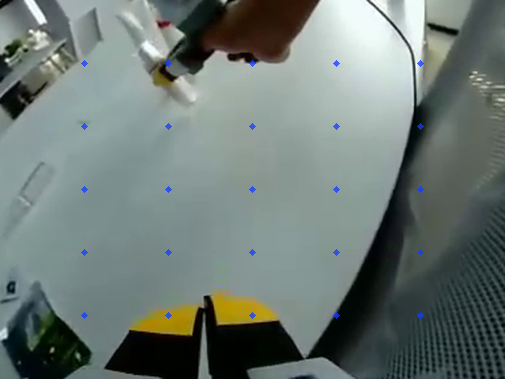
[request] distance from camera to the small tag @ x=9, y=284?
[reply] 29.0 cm.
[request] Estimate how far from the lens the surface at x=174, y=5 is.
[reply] 22.7 cm.
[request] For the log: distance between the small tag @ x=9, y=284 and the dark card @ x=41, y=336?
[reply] 13.6 cm.
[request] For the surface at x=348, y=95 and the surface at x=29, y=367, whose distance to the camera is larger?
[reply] The surface at x=348, y=95.
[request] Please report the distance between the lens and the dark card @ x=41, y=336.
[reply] 23.0 cm.
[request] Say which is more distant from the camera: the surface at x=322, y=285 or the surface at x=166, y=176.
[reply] The surface at x=166, y=176.
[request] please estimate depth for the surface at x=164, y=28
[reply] 39.0 cm.
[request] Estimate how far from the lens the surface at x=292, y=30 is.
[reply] 22.3 cm.
